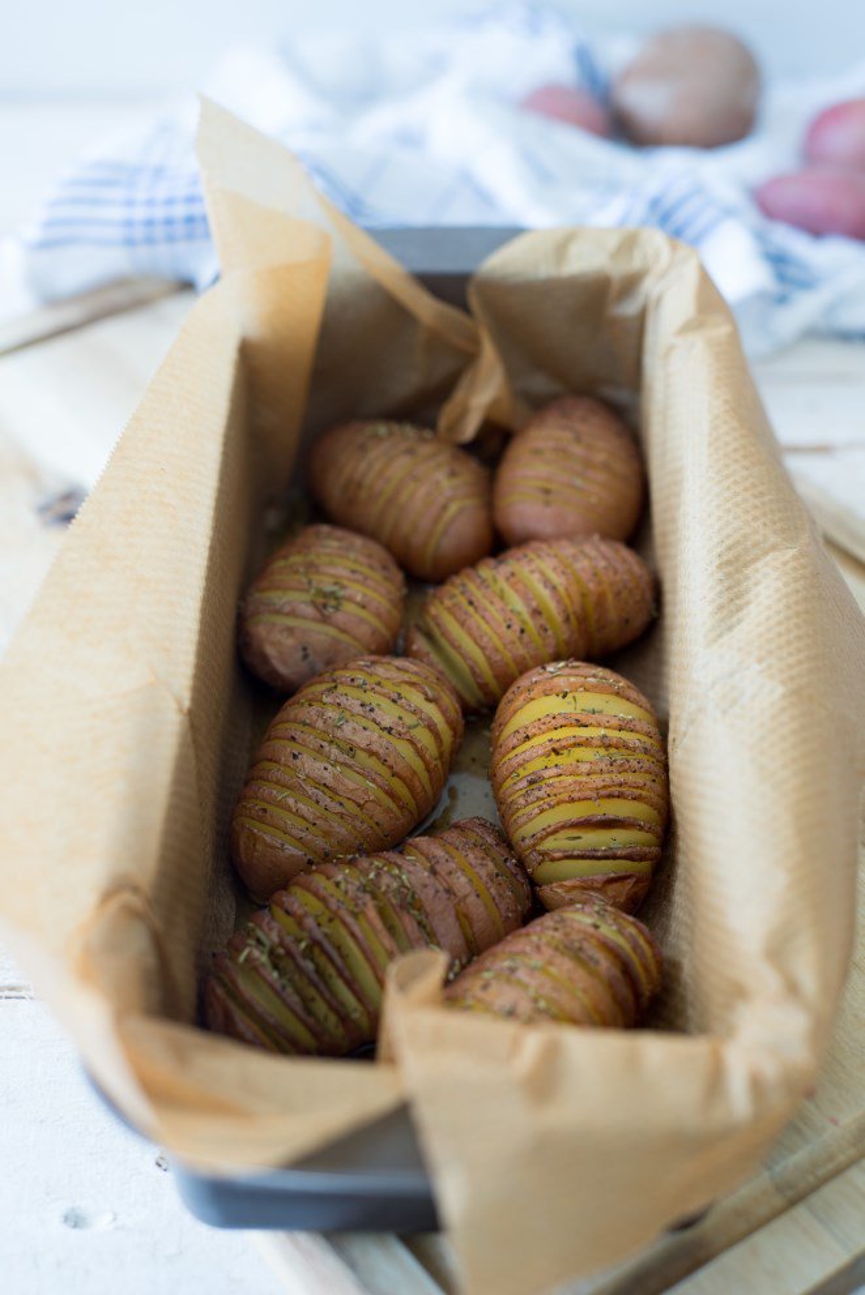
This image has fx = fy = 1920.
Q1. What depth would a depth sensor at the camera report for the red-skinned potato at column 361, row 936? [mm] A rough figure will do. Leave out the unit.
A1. 484

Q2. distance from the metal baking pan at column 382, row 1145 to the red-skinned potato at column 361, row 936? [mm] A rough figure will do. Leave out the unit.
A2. 84

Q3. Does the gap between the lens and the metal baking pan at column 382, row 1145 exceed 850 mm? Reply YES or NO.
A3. NO

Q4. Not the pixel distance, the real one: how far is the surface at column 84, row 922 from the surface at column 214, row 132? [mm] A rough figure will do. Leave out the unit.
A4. 300

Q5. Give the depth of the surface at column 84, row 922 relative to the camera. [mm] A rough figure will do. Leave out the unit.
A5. 427

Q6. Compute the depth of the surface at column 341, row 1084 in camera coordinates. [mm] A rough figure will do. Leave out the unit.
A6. 407

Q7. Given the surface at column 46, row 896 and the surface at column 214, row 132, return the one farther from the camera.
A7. surface at column 214, row 132

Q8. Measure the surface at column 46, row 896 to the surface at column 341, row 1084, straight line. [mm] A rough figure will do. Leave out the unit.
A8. 81

